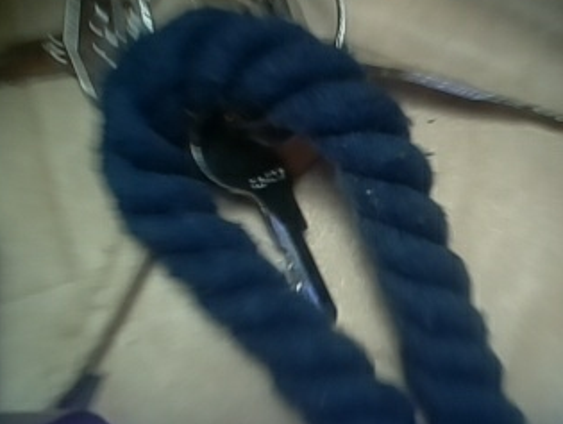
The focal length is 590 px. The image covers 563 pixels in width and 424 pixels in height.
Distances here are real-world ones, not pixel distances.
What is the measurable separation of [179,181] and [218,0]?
1.95 inches

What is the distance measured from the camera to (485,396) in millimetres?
101

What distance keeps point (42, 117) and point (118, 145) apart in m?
0.038

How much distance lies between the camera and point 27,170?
13.4 cm

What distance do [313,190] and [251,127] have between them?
18 millimetres

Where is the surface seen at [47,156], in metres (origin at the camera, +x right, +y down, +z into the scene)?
(-0.052, -0.012, 0.134)

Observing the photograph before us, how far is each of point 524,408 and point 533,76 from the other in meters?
0.069

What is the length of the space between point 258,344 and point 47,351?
0.046m

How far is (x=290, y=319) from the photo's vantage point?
0.109 m

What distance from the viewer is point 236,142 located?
0.398 ft

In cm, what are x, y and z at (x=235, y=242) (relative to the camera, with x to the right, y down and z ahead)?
(-0.9, 0.6, 11.4)

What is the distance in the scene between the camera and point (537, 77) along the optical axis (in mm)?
122

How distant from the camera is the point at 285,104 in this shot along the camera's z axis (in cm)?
10.8

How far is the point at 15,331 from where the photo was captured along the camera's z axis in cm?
12.5

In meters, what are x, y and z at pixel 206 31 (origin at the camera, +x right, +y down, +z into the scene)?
(-0.013, -0.032, 0.106)

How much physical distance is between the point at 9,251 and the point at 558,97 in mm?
121

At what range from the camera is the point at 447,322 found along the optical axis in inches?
4.08

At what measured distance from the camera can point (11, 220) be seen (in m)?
0.131
